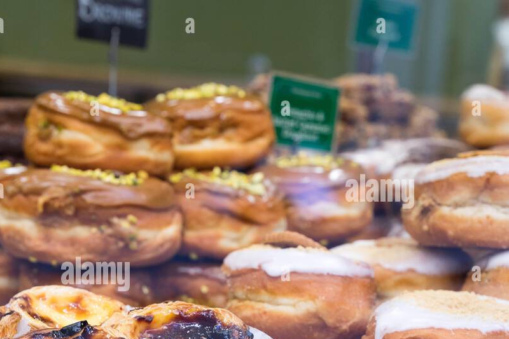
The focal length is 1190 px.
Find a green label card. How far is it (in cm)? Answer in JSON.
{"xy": [304, 112], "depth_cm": 84.9}
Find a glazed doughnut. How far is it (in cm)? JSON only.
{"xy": [88, 217], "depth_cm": 70.2}
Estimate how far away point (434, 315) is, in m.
0.565
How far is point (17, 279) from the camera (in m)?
0.752
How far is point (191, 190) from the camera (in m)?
0.747
